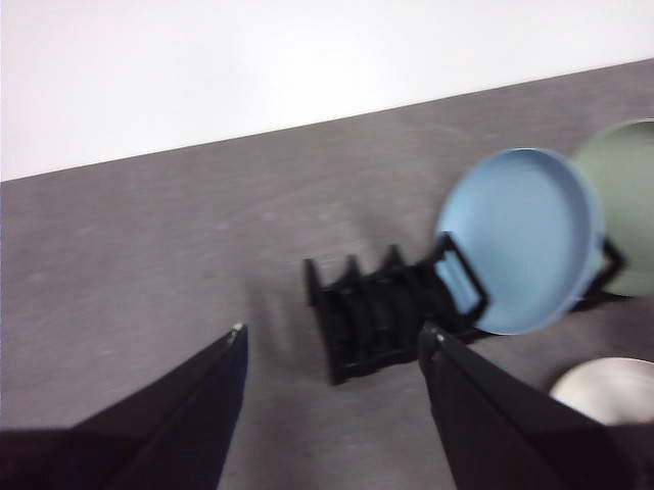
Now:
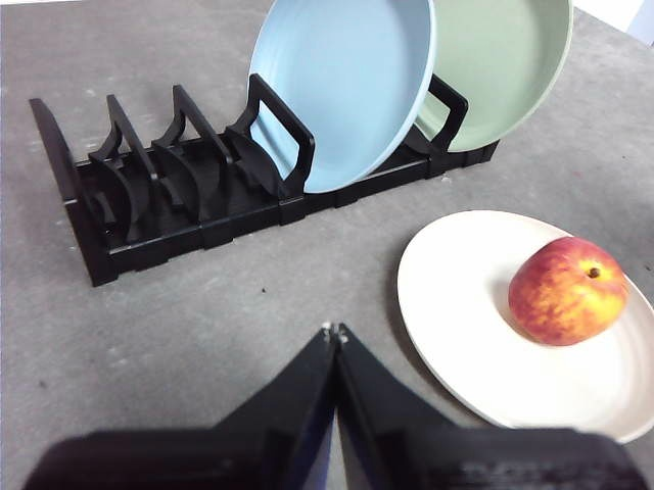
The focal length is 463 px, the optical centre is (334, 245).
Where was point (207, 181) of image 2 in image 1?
[406, 310]
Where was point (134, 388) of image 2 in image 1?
[360, 466]
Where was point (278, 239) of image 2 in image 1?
hidden
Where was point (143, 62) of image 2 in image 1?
[358, 187]
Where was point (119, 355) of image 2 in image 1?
[350, 440]
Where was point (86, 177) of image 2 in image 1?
[327, 299]
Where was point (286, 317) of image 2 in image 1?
hidden
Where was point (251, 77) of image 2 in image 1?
[444, 233]
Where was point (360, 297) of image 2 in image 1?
hidden
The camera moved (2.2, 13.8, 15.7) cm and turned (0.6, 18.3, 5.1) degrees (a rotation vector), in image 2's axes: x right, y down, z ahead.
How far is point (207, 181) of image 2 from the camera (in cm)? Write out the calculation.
Same point in image 1: (406, 310)
Lens distortion: small
Corrected for the turn = (406, 310) rotated by (-0.6, -18.3, -5.1) degrees = (263, 315)
Disparity in y = 315 - 181 = 134 px
Pixels from centre = 315 - 245 = 70 px
Depth = (focal length · move down - pixels from centre · move ahead) / disparity = (463 · 13.8 - 70 · 15.7) / 134 = (6389.4 - 1099) / 134 = 5290.4 / 134 = 39.5 cm
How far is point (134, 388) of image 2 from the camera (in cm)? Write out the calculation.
Same point in image 1: (360, 466)
Lens distortion: small
Corrected for the turn = (360, 466) rotated by (-0.6, -18.3, -5.1) degrees = (230, 482)
Disparity in x = 230 - 134 = 96 px
Pixels from centre = 230 - 334 = -104 px
Depth = (focal length · move right - pixels from centre · move ahead) / disparity = (463 · 2.2 - (-104) · 15.7) / 96 = (1018.6 - (-1632.8)) / 96 = 2651.4 / 96 = 27.6 cm
